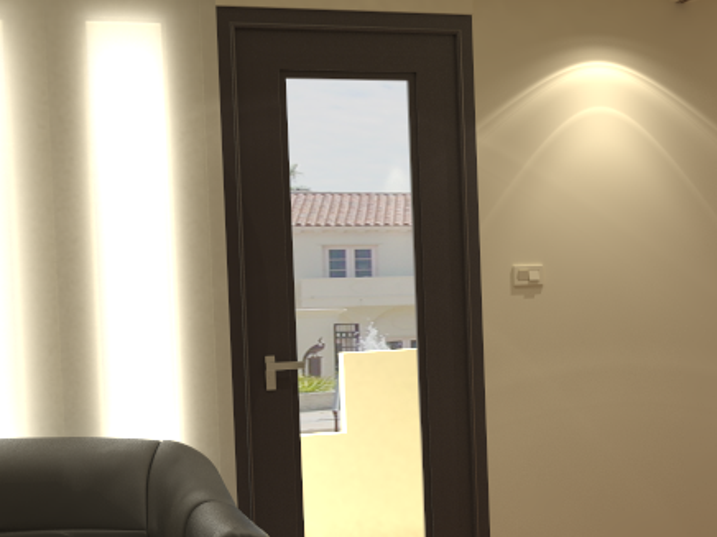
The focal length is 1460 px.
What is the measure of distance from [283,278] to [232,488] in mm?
825

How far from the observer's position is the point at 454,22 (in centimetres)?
584

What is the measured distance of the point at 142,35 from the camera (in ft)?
18.1

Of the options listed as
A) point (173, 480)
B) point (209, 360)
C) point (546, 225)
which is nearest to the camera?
point (173, 480)

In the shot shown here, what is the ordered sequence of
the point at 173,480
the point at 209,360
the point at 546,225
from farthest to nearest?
the point at 546,225 > the point at 209,360 > the point at 173,480

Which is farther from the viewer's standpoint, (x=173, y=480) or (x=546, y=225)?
(x=546, y=225)

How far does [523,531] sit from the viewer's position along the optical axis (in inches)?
230

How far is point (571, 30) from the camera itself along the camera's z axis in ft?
19.6

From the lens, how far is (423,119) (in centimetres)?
582

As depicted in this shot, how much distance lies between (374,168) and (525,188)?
62 cm

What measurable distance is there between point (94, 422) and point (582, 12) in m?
2.54

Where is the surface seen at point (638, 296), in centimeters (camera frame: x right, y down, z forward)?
(117, 11, 601)

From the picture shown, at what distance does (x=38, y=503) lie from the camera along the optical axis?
4.96m

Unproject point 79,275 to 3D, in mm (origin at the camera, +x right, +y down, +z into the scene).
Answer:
(-1004, 29, 5443)

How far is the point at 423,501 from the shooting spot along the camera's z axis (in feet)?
19.0

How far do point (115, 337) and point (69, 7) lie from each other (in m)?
1.20

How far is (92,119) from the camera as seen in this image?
5.47 m

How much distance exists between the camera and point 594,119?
5.98 metres

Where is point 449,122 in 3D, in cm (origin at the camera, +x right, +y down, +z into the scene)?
(37, -58, 585)

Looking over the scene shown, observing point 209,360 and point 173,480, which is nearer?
point 173,480

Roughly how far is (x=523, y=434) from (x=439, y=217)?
3.09 feet

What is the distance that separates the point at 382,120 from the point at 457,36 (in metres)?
0.45
